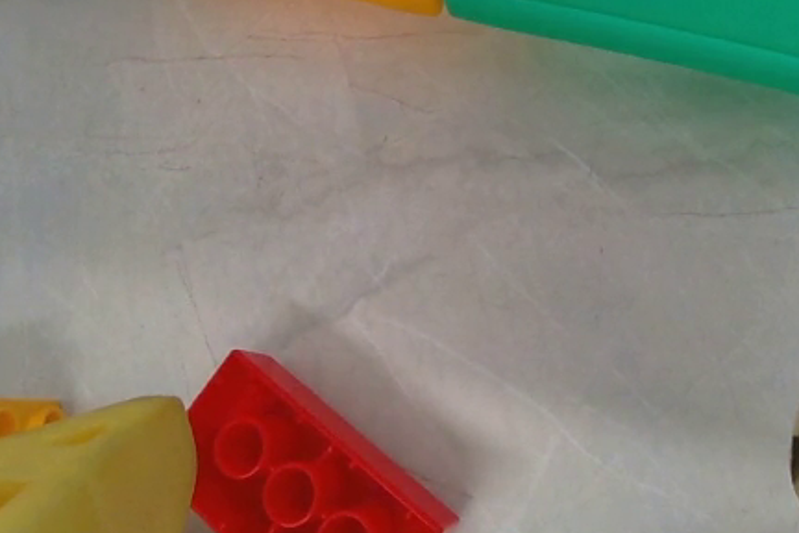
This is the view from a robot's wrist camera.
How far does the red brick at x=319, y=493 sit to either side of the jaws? 1.4 inches left
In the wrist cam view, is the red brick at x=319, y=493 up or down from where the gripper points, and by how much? 2.4 inches down
